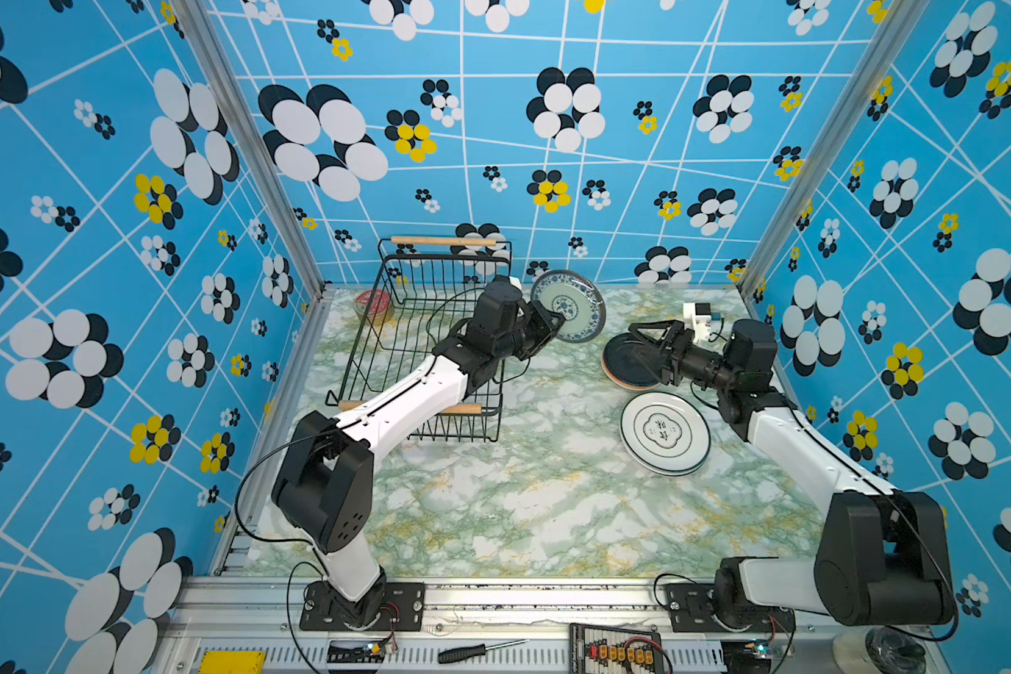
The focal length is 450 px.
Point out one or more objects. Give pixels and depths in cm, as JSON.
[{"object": "white plate green rim", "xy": [663, 432], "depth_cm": 92.3}, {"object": "black handled screwdriver", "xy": [475, 649], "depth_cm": 70.7}, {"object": "black terminal board", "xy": [595, 648], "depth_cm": 69.9}]
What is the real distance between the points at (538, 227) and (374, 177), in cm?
40.3
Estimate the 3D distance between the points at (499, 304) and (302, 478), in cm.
32.1
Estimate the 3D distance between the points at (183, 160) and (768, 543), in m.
1.233
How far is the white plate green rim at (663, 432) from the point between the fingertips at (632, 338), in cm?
24.2
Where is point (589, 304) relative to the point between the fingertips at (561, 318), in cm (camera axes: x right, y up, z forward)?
5.7, 2.6, 2.7
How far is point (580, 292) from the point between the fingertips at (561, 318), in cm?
6.9
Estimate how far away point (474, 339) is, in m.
0.664
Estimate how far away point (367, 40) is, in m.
0.809
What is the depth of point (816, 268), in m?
0.992
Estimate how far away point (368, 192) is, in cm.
105.2
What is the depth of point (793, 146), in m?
0.956
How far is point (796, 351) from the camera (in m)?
1.064
